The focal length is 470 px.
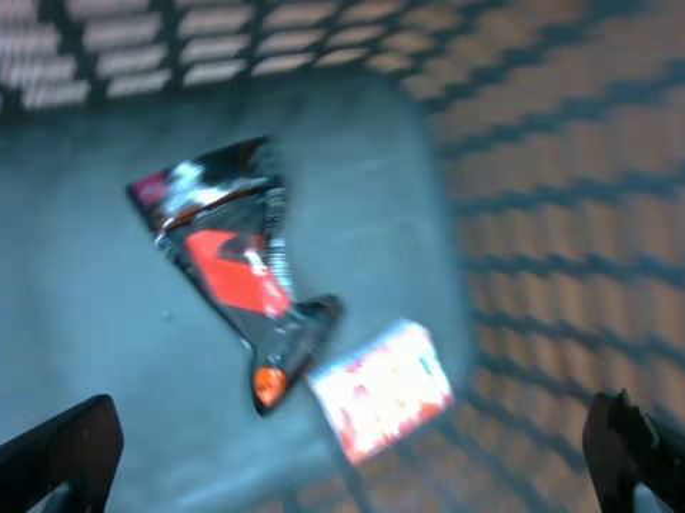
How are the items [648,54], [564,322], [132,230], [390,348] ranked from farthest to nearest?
[390,348] > [132,230] > [564,322] > [648,54]

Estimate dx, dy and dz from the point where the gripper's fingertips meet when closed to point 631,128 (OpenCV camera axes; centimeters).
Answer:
(11.2, -8.4, 8.2)

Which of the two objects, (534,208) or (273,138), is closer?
(534,208)

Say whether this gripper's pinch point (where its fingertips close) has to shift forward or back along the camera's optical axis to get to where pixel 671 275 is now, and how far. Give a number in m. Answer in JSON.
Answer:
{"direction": "forward", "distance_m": 0.080}

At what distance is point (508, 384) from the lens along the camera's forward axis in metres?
0.266

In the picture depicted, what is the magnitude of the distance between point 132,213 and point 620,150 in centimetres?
23.5

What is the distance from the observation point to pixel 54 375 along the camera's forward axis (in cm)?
24.0

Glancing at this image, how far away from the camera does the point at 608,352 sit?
20.6 centimetres

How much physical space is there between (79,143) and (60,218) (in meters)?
0.040

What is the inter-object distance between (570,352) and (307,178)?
0.171m

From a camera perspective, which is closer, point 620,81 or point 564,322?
point 620,81

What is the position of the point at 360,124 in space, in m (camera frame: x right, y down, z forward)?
(0.011, -0.081, 0.284)

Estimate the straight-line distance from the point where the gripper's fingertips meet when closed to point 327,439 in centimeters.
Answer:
20.4

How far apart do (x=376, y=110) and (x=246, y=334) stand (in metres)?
0.156

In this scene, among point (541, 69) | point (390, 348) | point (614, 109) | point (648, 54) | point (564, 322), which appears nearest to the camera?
point (648, 54)

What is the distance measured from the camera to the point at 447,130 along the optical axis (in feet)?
0.899

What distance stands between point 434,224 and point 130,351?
0.194 metres

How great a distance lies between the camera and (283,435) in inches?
10.90

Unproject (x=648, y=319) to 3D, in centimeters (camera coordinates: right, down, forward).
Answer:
(12.7, 2.6, 18.7)

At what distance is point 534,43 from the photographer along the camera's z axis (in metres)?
0.201

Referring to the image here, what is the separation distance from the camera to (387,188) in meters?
0.291

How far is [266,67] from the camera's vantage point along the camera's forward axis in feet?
0.805

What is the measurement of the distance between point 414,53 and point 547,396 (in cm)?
20.3

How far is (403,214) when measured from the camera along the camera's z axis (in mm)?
295

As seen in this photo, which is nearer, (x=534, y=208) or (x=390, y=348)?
(x=534, y=208)

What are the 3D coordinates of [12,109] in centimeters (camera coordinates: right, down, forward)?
(-16.2, -7.3, 22.9)

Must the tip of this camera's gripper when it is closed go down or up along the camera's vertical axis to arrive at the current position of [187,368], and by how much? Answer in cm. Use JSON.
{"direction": "down", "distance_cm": 2.9}
